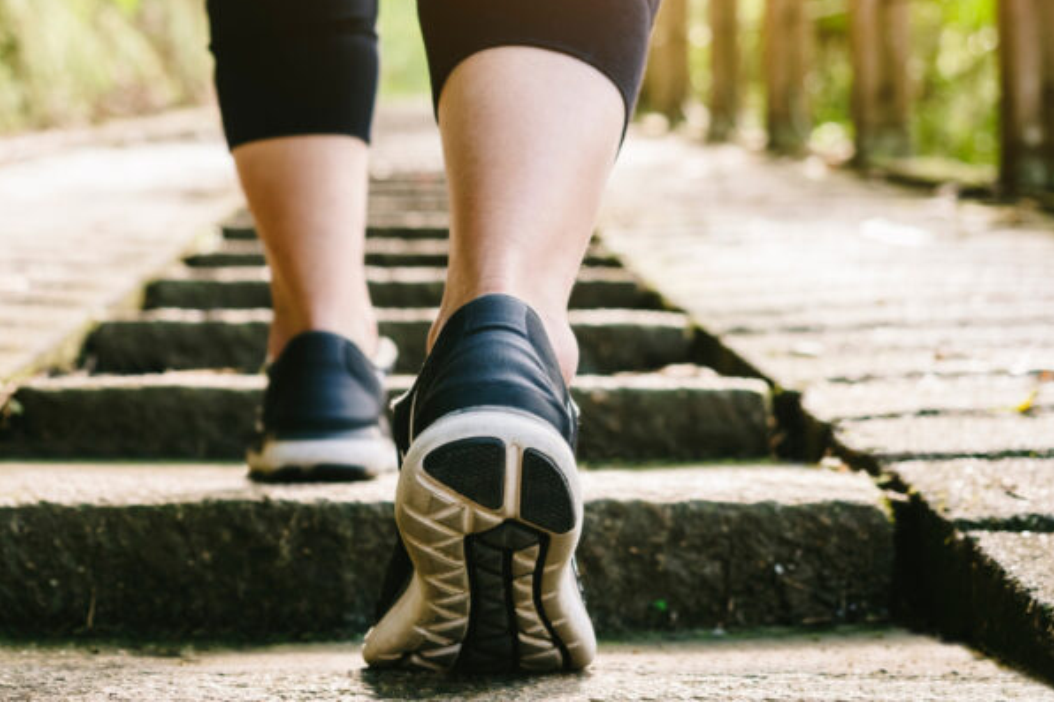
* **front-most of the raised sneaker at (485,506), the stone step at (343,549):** the raised sneaker
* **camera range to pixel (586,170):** 1.13 m
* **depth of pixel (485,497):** 1.03 m
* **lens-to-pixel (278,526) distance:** 1.37 m
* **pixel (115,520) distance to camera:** 1.38 m
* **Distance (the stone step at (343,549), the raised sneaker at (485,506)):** 0.35 m
